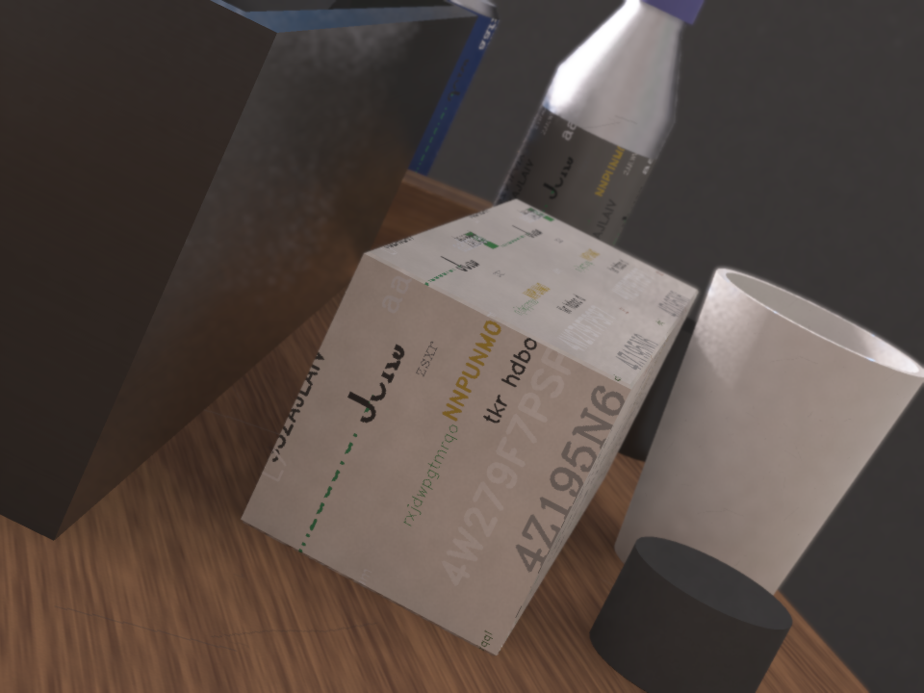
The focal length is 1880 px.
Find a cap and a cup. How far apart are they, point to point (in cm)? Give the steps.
Cap: pixel (687, 623), depth ≈ 47.7 cm
Cup: pixel (765, 427), depth ≈ 54.8 cm
Gap in the image plane ≈ 5.6 cm
Depth gap = 54.8 - 47.7 = 7.1 cm
Straight-line distance = sqrt(gap in the image plane^2 + depth gap^2) = sqrt(5.6^2 + 7.1^2) = 9.0 cm
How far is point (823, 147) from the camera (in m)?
2.941
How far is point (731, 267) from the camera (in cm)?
299.4
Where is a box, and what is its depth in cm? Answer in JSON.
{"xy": [467, 413], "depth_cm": 45.0}
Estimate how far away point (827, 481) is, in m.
0.557
